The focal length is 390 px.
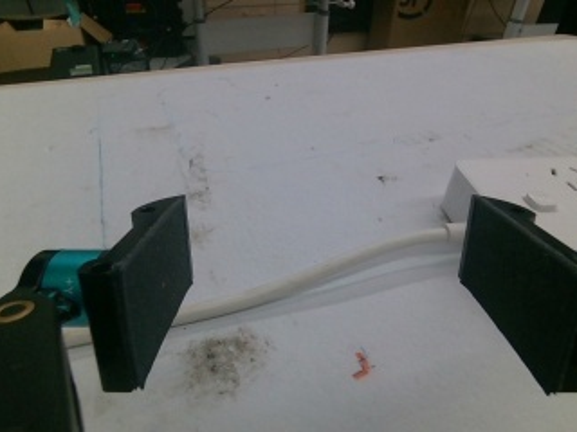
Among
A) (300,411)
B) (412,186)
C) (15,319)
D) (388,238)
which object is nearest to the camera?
(15,319)

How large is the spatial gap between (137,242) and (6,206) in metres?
0.199

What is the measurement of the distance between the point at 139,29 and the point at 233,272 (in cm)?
261.4

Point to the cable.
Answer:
[316,274]

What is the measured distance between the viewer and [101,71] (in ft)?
4.587

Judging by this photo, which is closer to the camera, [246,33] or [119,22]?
[246,33]

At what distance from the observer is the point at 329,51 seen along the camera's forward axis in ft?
8.524

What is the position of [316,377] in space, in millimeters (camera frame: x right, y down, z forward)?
(11, 61, 148)

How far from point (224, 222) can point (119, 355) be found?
0.485ft

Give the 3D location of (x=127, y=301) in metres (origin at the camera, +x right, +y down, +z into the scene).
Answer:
(-0.029, 0.016, 0.071)

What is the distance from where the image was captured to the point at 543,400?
0.466 ft

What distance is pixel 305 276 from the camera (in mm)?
184

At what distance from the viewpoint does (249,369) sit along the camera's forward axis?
0.150 meters

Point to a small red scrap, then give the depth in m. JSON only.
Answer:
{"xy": [361, 362], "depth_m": 0.153}

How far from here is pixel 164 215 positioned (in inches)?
3.57

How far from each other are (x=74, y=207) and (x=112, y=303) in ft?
0.602

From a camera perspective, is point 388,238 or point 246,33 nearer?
point 388,238

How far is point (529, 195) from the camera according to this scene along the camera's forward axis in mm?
191

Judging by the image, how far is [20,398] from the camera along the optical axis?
4.7 cm
